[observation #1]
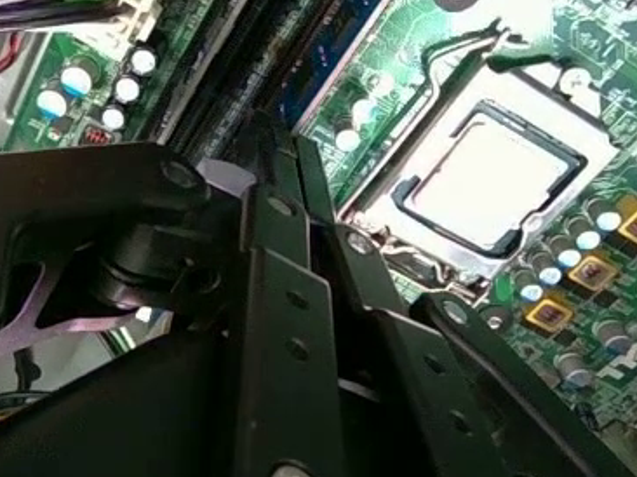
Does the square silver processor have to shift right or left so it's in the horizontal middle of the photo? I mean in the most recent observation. left
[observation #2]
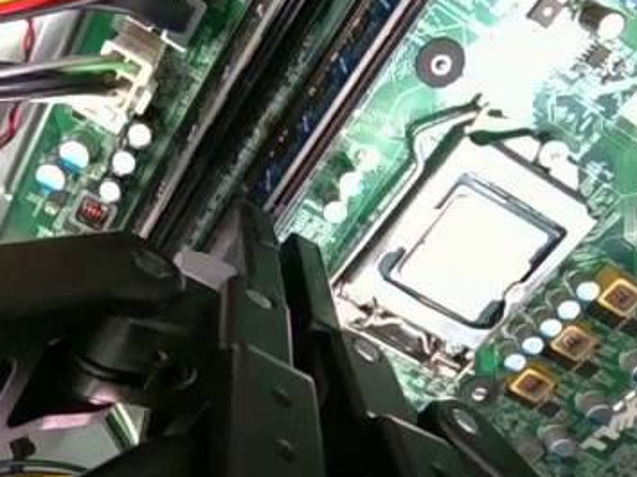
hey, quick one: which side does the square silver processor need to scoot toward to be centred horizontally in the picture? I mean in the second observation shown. left
